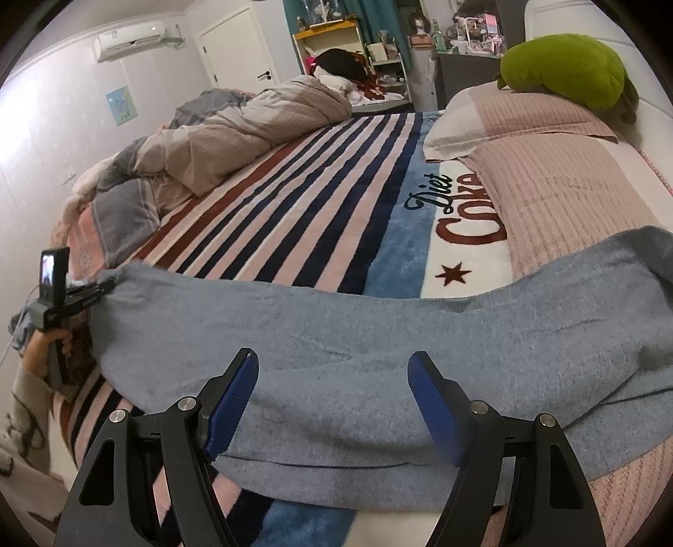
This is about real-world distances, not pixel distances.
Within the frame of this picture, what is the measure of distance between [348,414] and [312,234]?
0.29m

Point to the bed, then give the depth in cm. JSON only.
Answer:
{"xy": [320, 219], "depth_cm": 42.3}

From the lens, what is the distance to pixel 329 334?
254 mm

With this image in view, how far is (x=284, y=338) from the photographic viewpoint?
10.37 inches

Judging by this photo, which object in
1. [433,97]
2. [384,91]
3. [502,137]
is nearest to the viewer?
[502,137]

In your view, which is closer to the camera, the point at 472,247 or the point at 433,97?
the point at 472,247

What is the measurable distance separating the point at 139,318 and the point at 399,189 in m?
0.50

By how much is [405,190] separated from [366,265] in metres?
0.20

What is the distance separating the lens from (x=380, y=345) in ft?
0.76

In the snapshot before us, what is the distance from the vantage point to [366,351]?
23.2 centimetres

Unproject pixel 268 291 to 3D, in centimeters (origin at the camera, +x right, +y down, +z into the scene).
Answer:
(-7.6, 0.6, 31.3)

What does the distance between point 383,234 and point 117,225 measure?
2.337 ft

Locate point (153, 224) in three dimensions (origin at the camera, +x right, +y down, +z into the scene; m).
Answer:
(-0.512, -0.179, 0.608)

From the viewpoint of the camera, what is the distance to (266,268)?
367mm

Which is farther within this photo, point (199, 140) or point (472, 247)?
point (199, 140)

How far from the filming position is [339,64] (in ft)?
4.23

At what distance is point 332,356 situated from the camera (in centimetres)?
23.7

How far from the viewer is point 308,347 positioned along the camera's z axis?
9.83 inches
